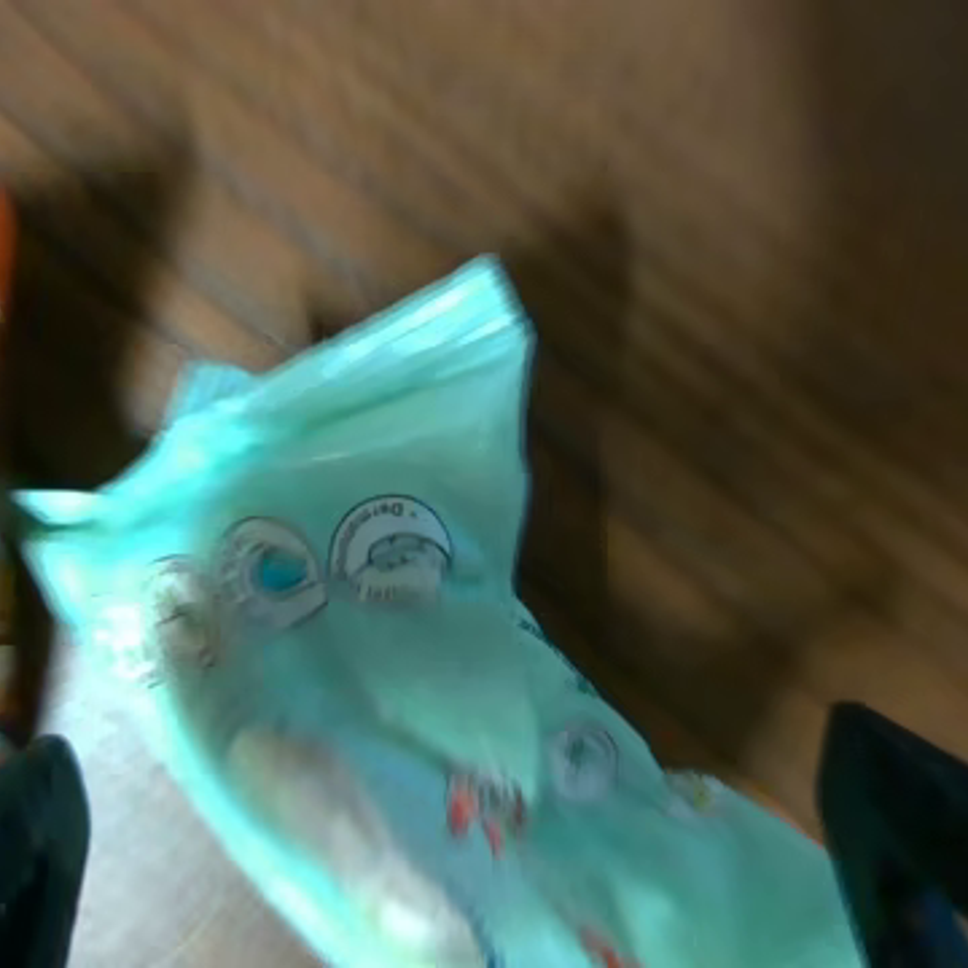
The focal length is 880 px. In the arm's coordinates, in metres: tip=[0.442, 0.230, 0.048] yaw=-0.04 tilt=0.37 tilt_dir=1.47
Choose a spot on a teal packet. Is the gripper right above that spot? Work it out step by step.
Teal packet: at (380, 670)
Where the gripper would land: (424, 749)
Error right in the picture ~ -0.005 m
Error up in the picture ~ 0.009 m
Picture right, in the arm's axes = (cos(yaw), sin(yaw)) = (cos(-0.04), sin(-0.04)) = (0.999, -0.040)
Picture up, in the arm's axes = (-sin(yaw), cos(yaw)) = (0.040, 0.999)
Move = error right * picture right + error up * picture up = -0.005 * (0.999, -0.040) + 0.009 * (0.040, 0.999) = (-0.005, 0.009) m
Target = tip + move = (0.442, 0.230) + (-0.005, 0.009) = (0.437, 0.239) m
Distance to move = sqrt((-0.005)**2 + 0.009**2) = 0.010 m
Lined up (within 0.02 m)? 0.010 < 0.02, so yes
